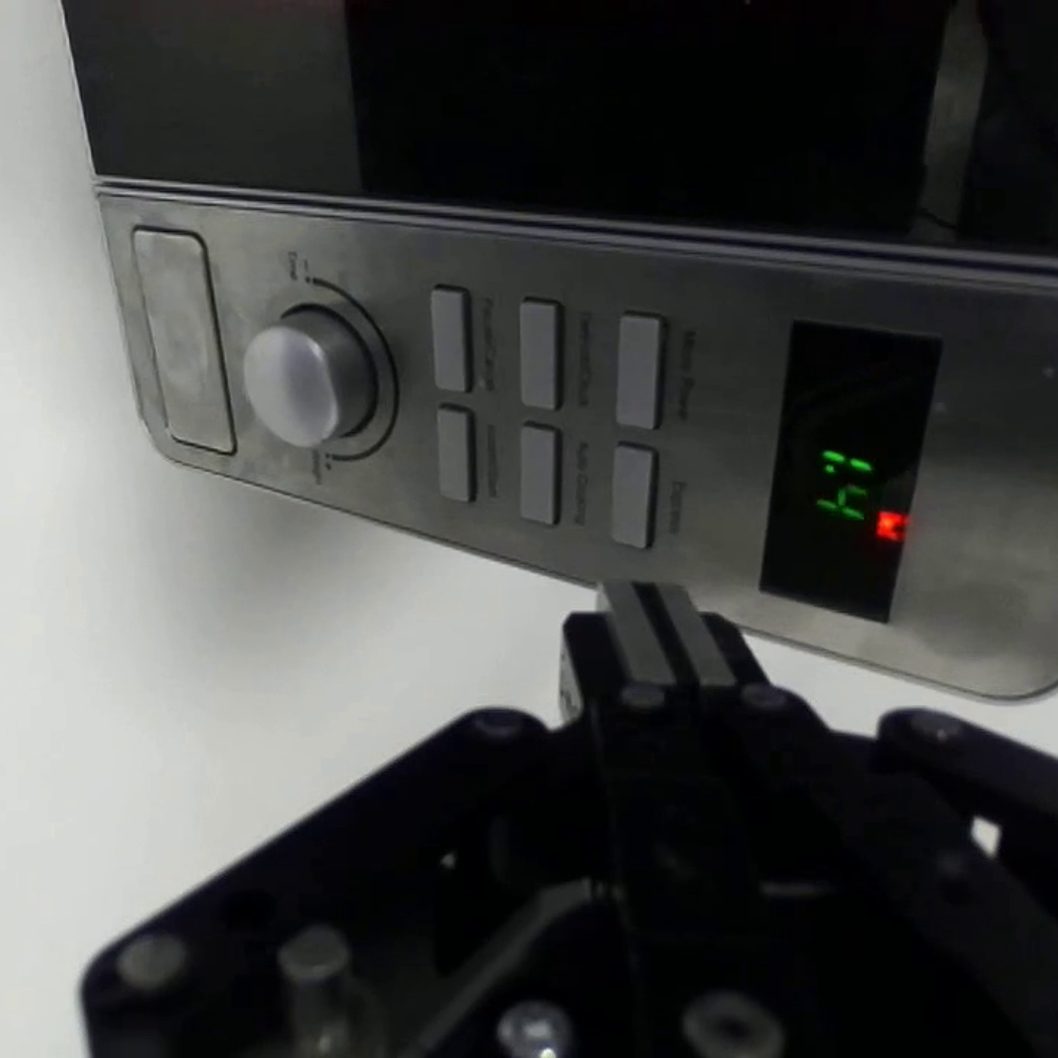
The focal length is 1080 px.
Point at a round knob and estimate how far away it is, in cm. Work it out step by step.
Pixel: (310, 384)
Endpoints: (283, 314), (333, 439)
Size in pixels = √((333 - 283)² + (439 - 314)²) = 135 px
Real size ≈ 2.9 cm
Depth = focal length × real size / size in pixels = 1080 × 2.9 / 135 = 23.2 cm
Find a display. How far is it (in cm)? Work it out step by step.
Pixel: (858, 376)
Endpoints: (829, 608), (867, 331)
Size in pixels = √((867 - 829)² + (608 - 331)²) = 280 px
Real size ≈ 4.9 cm
Depth = focal length × real size / size in pixels = 1080 × 4.9 / 280 = 18.9 cm
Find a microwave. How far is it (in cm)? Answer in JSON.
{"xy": [682, 291], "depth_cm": 18.6}
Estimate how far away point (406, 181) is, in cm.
21.5
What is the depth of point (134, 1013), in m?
0.08
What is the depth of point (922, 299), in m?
0.16
